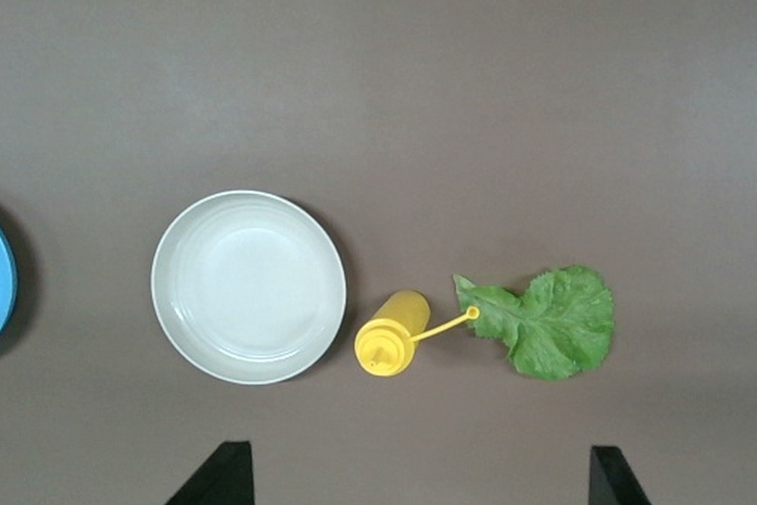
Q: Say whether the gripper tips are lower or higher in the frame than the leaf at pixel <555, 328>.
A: Lower.
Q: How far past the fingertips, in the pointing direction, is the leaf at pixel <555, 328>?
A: About 40.8 cm.
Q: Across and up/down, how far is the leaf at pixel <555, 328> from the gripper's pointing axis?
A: 10.5 cm to the right; 6.7 cm down.
